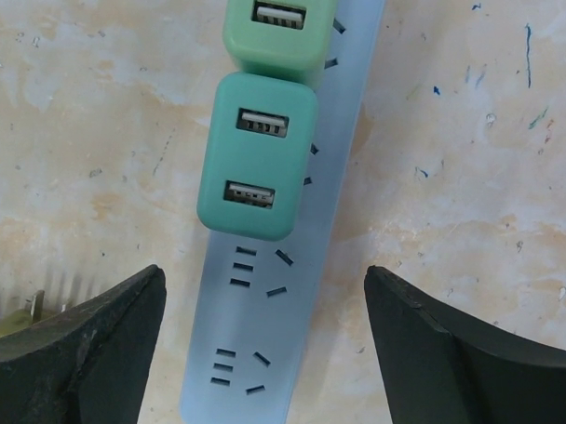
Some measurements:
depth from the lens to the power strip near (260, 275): 6.0 inches.
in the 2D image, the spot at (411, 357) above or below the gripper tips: Below.
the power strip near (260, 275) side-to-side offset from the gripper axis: Left 0.1 inches.
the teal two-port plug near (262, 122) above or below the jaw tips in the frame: Above.
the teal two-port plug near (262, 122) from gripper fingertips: 2.6 inches.
